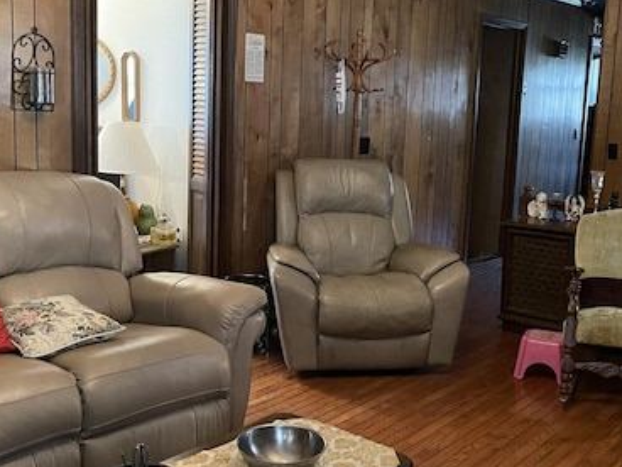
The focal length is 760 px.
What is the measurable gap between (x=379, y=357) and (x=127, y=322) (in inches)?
51.4

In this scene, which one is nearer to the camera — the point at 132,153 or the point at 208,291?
the point at 208,291

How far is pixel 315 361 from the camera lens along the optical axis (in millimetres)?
3744

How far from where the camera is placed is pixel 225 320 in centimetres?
281

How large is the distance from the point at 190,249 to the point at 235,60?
1.16 m

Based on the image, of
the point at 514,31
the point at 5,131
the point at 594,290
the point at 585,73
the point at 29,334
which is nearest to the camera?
the point at 29,334

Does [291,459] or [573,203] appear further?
[573,203]

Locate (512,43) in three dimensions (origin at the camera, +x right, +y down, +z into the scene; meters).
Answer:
(1.74, -1.64, 6.51)

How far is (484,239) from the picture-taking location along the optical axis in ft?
22.0

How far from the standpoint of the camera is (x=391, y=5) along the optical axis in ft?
16.6

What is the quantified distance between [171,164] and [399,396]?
2.02m

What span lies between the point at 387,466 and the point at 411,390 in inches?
67.4

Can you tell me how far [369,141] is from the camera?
508 cm

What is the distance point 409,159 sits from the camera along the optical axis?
18.0 feet

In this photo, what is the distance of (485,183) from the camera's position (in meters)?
6.64

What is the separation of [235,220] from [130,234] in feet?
3.44

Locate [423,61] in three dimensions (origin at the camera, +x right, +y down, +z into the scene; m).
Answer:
(0.81, -1.23, 5.44)

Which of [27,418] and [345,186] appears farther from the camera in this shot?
[345,186]

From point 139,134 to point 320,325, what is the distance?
1.39 m

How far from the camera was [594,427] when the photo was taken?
10.8ft

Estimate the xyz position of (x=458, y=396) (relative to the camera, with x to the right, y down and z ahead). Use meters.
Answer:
(0.69, 0.76, 3.60)

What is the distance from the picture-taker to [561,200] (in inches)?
187

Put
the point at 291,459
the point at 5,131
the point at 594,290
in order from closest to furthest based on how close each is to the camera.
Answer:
the point at 291,459
the point at 5,131
the point at 594,290
